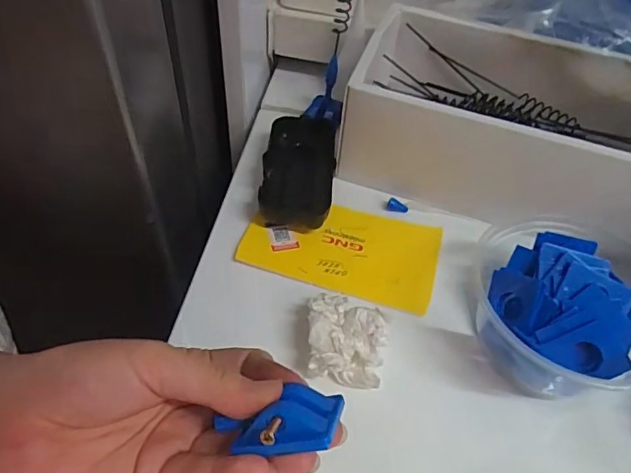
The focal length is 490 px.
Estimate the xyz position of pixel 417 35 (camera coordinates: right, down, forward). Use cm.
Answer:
(8.6, -16.9, 41.2)

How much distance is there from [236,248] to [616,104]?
1.082 feet

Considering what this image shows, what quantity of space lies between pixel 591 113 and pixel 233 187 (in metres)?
0.307

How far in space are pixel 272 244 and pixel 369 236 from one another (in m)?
0.071

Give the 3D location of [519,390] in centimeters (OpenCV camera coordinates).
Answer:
(12.2, 9.2, 29.3)

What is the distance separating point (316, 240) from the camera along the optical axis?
0.357 m

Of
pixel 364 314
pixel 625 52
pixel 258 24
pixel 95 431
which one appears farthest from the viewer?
pixel 258 24

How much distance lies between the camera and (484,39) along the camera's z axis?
0.400m

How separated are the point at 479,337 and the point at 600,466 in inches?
3.58

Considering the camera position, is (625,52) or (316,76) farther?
(316,76)

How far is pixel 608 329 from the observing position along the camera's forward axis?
0.906ft

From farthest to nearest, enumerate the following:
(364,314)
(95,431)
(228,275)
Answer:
(228,275)
(364,314)
(95,431)

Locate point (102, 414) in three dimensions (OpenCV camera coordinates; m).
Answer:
(-0.090, 0.075, 0.207)

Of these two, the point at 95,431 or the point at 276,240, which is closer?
the point at 95,431

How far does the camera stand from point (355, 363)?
287 millimetres

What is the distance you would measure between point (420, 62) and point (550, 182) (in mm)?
164

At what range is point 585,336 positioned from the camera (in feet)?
0.905

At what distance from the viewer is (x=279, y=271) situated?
13.40 inches

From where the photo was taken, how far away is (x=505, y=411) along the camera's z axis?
28.6 cm

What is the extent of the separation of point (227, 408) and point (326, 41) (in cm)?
35.3

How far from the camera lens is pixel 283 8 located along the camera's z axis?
0.447 metres

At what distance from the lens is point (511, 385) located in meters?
0.295

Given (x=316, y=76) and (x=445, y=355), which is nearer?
(x=445, y=355)
